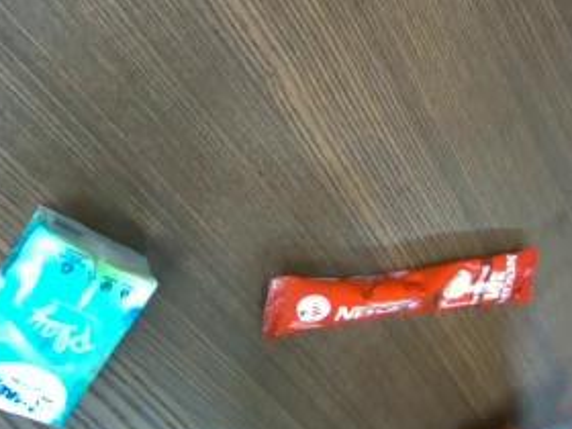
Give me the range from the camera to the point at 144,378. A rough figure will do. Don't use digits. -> Thirty centimetres.
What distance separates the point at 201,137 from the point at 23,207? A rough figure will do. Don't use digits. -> Seven centimetres.
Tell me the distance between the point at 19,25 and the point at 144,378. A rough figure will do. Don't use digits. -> Sixteen centimetres.
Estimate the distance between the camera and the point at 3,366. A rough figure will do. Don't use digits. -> Twenty-five centimetres.
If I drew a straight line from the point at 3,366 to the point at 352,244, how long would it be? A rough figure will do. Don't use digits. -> Sixteen centimetres.
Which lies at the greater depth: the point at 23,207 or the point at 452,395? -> The point at 452,395.
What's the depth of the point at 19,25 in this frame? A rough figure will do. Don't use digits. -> Twenty-three centimetres.
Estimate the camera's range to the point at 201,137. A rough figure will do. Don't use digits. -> Twenty-seven centimetres.
